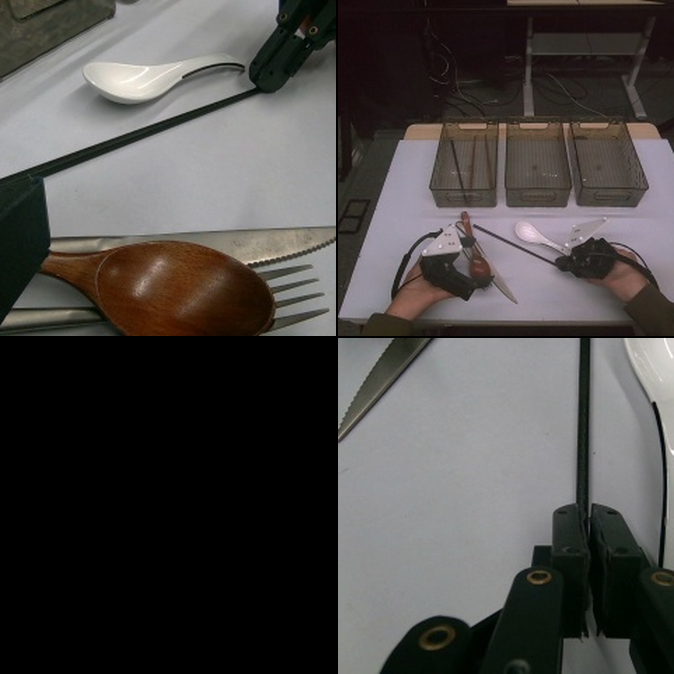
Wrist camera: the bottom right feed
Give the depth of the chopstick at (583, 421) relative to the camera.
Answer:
12.6 centimetres
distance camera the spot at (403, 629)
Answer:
11.3 centimetres
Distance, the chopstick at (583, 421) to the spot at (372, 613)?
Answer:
11.0 centimetres
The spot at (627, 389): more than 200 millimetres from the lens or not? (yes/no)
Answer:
no
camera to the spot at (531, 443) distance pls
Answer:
12.9 centimetres
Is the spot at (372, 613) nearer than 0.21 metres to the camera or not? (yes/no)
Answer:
yes
